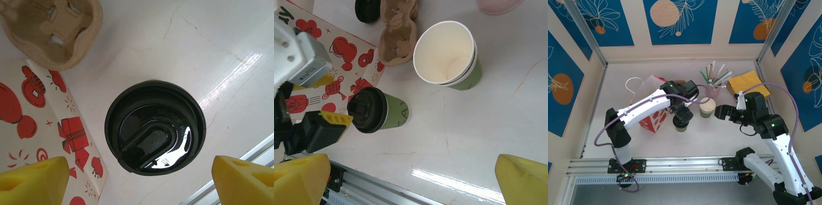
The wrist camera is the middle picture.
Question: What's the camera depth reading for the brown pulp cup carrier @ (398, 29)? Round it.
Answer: 40 centimetres

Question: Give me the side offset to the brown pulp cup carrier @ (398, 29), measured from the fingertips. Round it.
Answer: 3 centimetres left

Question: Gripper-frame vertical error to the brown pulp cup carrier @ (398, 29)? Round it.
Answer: 5 centimetres up

